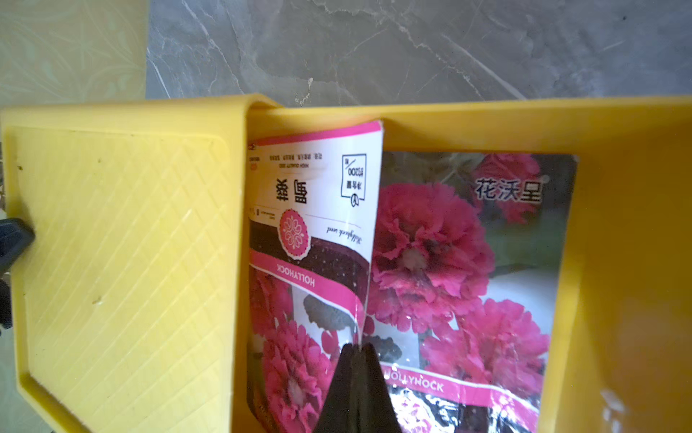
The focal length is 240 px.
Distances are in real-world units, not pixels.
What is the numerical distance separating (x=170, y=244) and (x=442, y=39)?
0.973ft

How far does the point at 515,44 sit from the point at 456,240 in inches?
8.92

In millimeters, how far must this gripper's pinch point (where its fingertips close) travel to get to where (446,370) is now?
59

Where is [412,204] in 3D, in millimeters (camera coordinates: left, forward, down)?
(-31, 123, -6)

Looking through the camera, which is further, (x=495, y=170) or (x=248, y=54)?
(x=248, y=54)

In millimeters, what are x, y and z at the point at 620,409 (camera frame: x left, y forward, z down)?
(-87, 78, 58)

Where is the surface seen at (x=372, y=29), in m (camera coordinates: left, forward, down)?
(-0.025, 0.285, -0.205)

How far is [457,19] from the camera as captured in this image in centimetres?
25.0

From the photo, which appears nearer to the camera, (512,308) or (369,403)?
(369,403)

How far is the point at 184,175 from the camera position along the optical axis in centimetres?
9.5

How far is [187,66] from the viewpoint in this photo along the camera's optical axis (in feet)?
1.347

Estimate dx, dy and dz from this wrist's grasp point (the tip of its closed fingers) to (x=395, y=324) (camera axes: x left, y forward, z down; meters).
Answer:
(-0.023, 0.035, 0.003)

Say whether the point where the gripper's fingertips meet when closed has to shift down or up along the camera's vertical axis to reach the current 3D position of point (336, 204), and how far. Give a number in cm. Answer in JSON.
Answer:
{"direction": "up", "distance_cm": 5.5}

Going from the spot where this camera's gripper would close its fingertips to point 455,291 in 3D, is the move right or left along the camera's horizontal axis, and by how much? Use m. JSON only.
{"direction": "right", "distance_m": 0.051}

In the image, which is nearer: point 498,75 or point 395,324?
point 395,324

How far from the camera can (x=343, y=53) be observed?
301 millimetres

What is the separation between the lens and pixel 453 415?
123 mm

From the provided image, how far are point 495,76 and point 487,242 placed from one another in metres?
0.204

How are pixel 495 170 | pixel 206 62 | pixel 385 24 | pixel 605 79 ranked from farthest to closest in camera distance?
pixel 206 62, pixel 385 24, pixel 605 79, pixel 495 170

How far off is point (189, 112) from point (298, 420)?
0.455 ft

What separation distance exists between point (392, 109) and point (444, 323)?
0.326 feet

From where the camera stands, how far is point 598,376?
88 mm

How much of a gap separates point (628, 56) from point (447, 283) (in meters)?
0.254

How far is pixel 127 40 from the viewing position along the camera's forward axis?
47.0 centimetres

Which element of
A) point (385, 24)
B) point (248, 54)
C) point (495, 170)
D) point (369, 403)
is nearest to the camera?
point (369, 403)

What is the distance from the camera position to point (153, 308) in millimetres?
110

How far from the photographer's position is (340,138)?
0.272 ft
